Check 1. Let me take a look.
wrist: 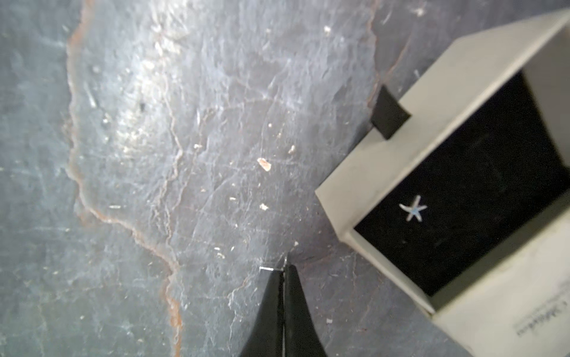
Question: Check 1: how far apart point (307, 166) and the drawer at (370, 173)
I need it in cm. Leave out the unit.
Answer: 2.9

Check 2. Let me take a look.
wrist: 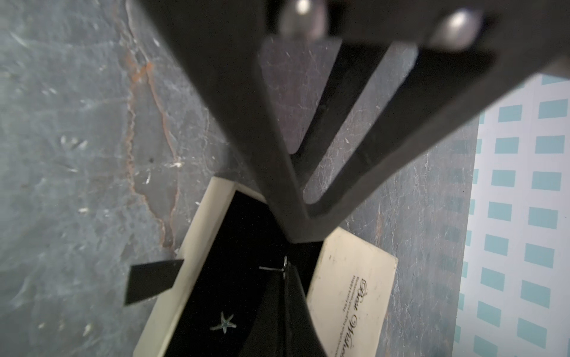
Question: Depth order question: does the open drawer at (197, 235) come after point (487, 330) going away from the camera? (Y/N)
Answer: N

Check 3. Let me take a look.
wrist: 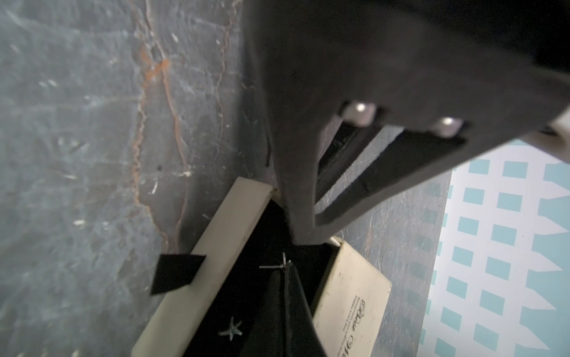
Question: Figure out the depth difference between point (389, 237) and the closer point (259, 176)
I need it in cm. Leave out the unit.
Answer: 13.2

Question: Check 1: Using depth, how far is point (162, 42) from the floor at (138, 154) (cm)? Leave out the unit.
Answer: 3.9

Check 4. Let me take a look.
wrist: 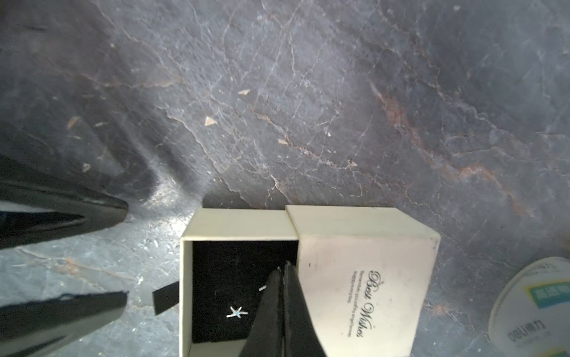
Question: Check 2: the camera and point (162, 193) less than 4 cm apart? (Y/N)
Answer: N

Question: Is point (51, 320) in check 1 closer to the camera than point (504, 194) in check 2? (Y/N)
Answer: Y

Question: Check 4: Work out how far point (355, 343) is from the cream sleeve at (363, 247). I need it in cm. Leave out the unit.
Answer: 5.3

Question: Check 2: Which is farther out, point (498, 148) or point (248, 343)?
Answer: point (498, 148)

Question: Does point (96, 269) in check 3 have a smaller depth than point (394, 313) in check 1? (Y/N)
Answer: Y

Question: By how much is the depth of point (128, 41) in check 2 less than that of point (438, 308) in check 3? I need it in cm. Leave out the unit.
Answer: 34.9

